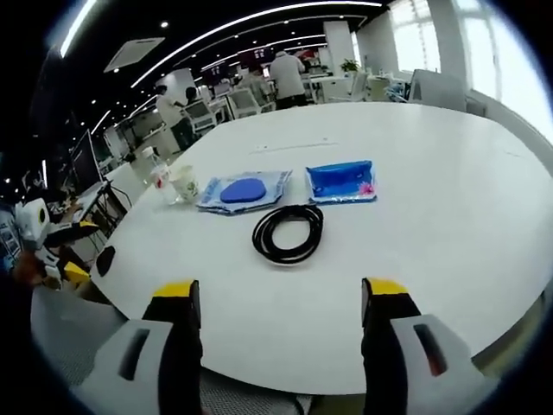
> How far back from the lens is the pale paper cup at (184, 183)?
I'd say 39.4cm.
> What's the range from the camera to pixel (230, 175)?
Approximately 48.8cm.
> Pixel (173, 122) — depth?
About 278.9cm from the camera.
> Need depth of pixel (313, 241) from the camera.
Somewhere near 25.4cm.
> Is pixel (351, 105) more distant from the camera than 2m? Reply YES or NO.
NO
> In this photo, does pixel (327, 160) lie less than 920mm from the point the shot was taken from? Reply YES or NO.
YES
